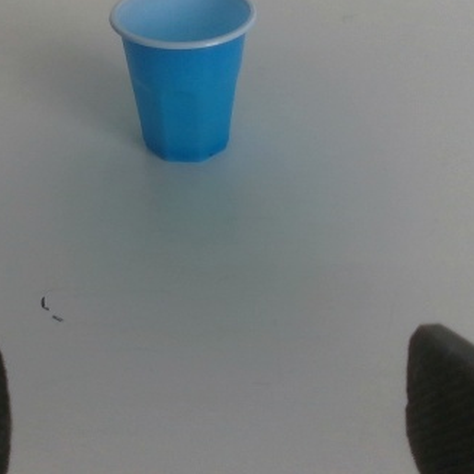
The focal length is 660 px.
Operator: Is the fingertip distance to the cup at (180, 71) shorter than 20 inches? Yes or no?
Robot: yes
